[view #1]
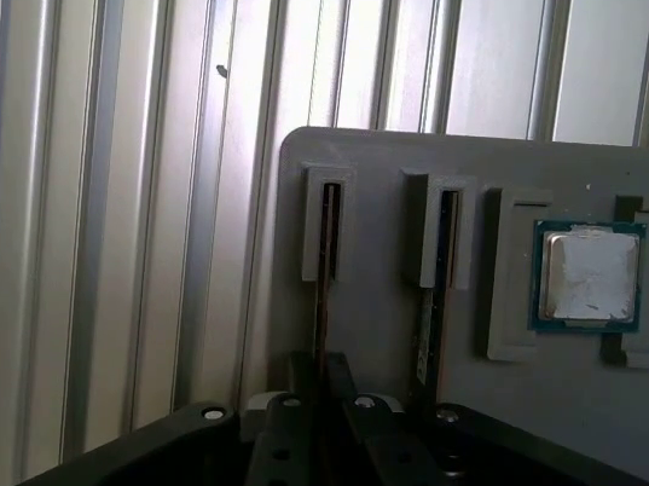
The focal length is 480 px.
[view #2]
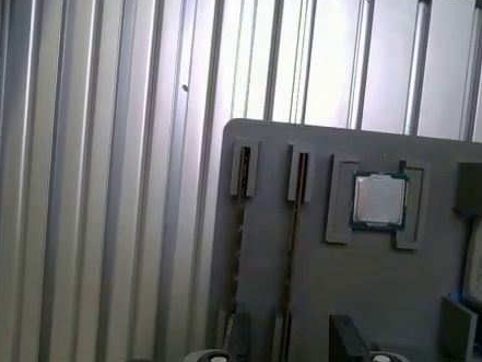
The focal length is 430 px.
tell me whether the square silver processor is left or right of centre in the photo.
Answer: right
